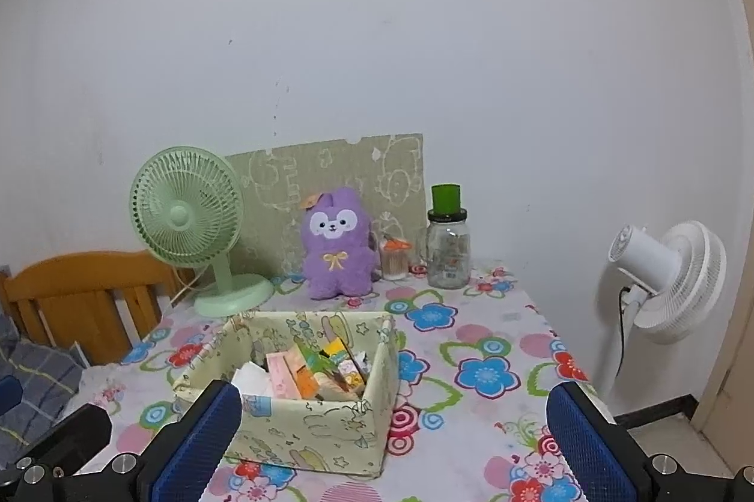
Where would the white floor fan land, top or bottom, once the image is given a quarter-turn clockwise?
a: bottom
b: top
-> a
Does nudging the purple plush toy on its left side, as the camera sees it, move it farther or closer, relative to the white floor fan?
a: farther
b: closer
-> b
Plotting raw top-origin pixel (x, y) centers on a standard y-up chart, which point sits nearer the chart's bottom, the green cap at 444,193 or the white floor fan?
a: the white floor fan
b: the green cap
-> b
